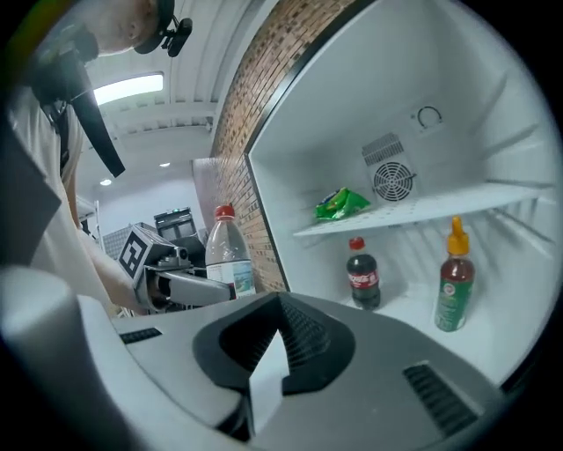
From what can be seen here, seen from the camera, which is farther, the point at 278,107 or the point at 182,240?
the point at 182,240

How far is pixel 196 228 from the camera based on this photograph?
14.961 ft

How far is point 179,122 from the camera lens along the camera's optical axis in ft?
4.465

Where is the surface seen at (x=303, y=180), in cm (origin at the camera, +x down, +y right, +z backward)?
(-11.2, 5.9, -32.1)

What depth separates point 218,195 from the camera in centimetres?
197.2

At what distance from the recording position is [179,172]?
4.230m

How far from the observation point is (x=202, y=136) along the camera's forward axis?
1.621 m

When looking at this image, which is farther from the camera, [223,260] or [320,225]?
[320,225]

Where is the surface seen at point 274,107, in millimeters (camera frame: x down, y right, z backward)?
(-173, -7, -158)

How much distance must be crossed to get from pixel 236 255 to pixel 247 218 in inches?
44.92

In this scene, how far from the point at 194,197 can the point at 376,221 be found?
5612 millimetres

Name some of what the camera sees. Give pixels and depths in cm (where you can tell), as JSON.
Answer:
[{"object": "green packet", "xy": [342, 203], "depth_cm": 24.4}, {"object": "orange-capped sauce bottle", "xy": [455, 278]}, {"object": "small cola bottle", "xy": [361, 275], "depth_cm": 21.9}]

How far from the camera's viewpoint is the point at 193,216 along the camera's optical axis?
4.512 meters

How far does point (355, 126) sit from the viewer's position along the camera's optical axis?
0.718ft

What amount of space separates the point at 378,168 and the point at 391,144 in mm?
58

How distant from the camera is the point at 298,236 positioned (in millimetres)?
296

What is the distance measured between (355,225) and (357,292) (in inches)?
6.50

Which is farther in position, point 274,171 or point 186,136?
point 186,136
